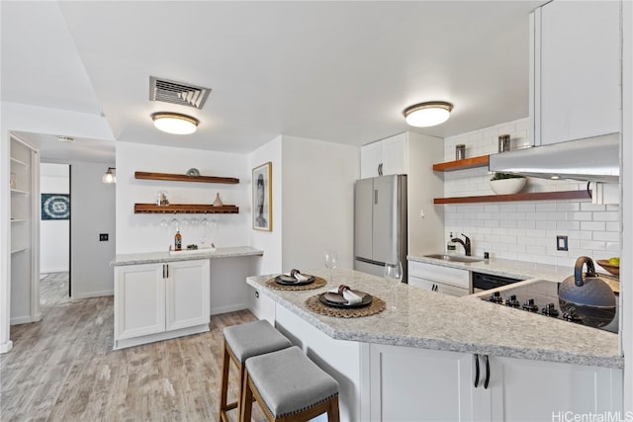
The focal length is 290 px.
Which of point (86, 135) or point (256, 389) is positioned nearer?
point (256, 389)

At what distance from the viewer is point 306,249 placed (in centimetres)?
338

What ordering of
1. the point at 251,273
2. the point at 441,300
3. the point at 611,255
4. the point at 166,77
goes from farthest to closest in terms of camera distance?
the point at 251,273 > the point at 611,255 > the point at 166,77 > the point at 441,300

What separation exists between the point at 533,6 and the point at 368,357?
65.4 inches

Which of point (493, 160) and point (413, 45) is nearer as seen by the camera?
point (493, 160)

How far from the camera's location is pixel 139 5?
1.26m

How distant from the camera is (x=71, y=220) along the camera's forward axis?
4637 mm

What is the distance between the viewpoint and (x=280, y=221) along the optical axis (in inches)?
128

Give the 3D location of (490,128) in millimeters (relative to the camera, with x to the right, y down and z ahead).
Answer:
(1793, -848, 3010)

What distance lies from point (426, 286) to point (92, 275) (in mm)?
5151

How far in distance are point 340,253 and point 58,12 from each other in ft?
10.2

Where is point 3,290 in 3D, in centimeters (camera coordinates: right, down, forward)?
(-311, 79, 289)

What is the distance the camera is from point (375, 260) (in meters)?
3.37

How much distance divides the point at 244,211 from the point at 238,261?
74 cm

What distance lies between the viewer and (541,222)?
106 inches

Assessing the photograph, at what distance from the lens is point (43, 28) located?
1715mm

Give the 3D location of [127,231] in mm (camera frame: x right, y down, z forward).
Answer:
(-2313, 254, 3559)

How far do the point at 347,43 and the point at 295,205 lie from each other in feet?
6.56

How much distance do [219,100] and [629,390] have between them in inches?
104

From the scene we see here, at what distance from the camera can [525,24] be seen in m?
1.38

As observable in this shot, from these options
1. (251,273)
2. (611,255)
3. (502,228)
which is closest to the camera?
(611,255)

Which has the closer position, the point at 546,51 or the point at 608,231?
the point at 546,51

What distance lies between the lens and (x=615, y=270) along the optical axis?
5.81ft
